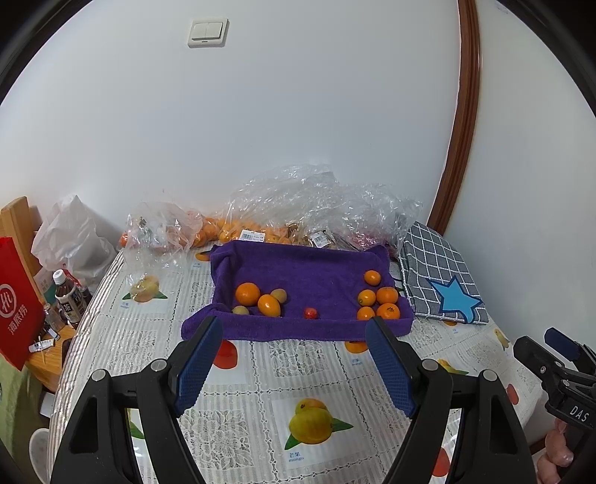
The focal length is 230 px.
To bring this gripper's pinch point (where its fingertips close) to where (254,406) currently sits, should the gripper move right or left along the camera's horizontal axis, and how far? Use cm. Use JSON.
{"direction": "left", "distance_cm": 4.8}

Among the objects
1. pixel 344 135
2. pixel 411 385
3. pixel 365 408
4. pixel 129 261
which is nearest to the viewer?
pixel 411 385

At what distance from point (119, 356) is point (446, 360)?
530 mm

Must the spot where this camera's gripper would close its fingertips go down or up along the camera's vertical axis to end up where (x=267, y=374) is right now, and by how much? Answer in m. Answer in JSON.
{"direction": "down", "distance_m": 0.119}

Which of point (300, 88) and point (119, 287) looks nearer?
point (119, 287)

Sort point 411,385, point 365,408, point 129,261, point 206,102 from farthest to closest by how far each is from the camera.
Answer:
1. point 206,102
2. point 129,261
3. point 365,408
4. point 411,385

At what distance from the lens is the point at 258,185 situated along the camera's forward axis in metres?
0.52

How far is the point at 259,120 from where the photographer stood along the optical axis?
1.559 feet

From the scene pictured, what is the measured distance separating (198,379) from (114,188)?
2.104 feet

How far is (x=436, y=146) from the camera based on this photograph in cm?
59.2

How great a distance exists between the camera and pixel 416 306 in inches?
15.68

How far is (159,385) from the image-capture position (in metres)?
0.06

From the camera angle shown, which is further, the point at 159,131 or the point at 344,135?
the point at 344,135

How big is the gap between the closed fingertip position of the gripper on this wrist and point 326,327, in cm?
21.1

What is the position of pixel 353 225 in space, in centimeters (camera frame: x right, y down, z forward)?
(14.9, -8.1, 56.0)

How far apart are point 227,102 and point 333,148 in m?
0.29

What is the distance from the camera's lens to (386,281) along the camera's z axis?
445mm

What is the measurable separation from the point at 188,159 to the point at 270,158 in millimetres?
209

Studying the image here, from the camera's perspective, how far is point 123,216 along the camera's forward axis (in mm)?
510

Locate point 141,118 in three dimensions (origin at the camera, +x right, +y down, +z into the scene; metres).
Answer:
(-0.375, -0.343, 0.390)

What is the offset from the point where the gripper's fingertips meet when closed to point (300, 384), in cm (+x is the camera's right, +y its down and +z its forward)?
(0.9, 13.1, 13.8)

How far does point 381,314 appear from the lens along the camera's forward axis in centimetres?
35.8

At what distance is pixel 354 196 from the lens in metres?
0.51

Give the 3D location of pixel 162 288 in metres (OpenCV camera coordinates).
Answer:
(-0.239, 0.056, 0.364)

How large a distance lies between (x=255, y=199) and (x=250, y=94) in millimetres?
266

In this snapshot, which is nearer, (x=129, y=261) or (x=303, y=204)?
(x=129, y=261)

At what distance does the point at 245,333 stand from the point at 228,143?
0.43m
